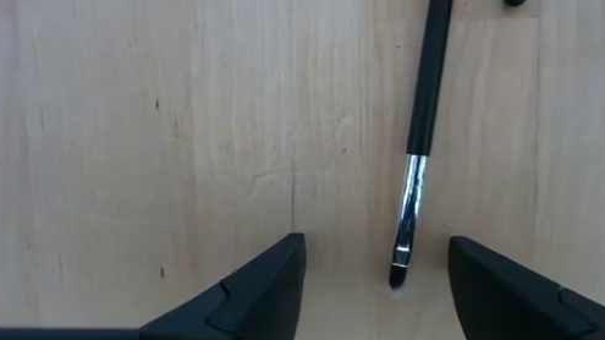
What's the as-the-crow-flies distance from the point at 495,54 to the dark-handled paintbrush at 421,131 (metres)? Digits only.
0.023
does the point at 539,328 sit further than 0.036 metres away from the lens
yes
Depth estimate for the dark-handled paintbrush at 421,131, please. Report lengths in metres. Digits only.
0.088
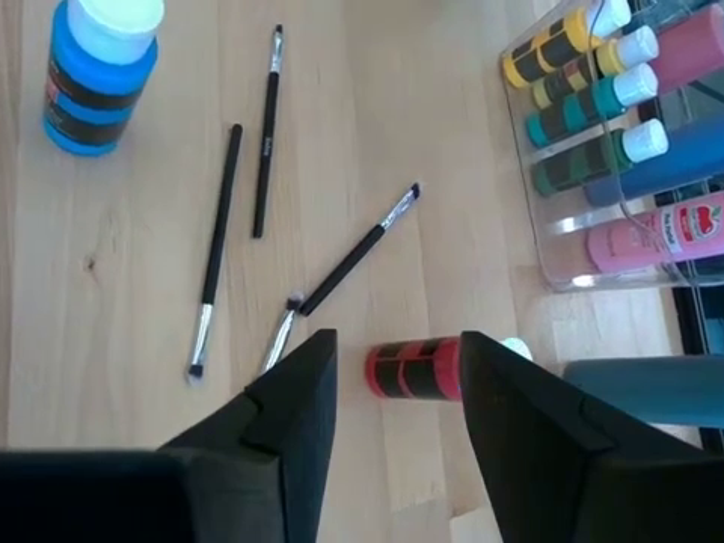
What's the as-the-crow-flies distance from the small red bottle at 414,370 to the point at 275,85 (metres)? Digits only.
0.186
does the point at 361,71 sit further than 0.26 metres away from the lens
yes
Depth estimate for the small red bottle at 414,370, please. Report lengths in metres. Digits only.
0.264
